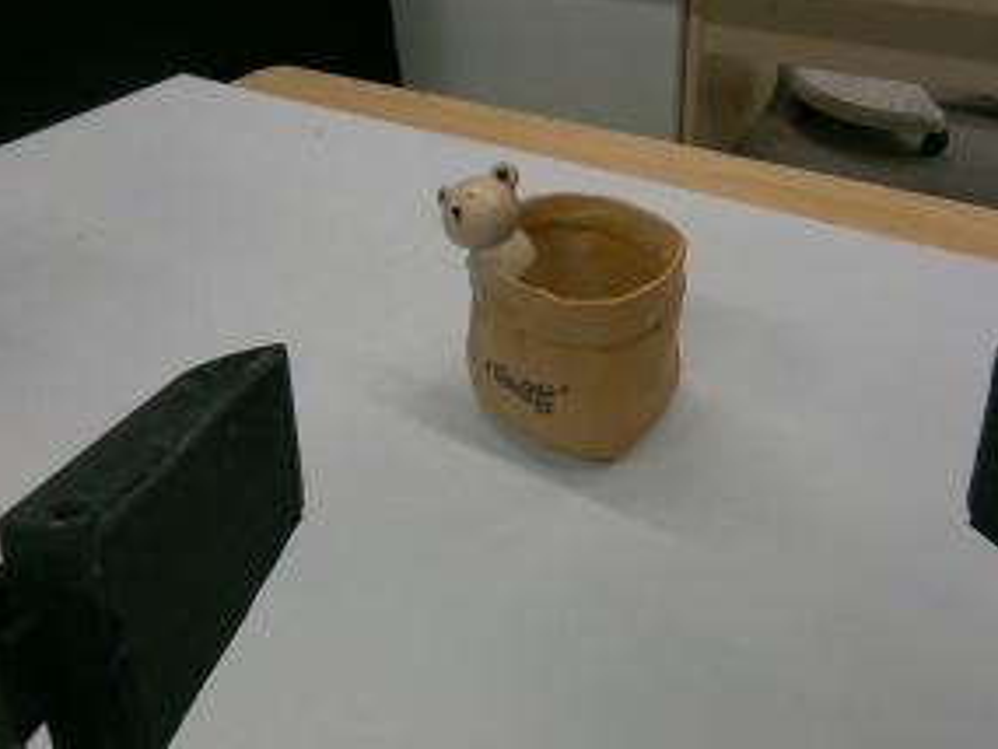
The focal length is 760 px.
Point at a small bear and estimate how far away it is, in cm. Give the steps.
Position in the image: (477, 201)
Edge pixels: (475, 179), (495, 264)
Size in the image = √((495 - 475)² + (264 - 179)²) = 87 px
Physical size ≈ 2.9 cm
Depth = focal length × physical size / size in the image = 760 × 2.9 / 87 = 25.3 cm
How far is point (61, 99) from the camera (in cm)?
110.2
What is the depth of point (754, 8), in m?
1.406
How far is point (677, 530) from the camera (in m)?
0.264
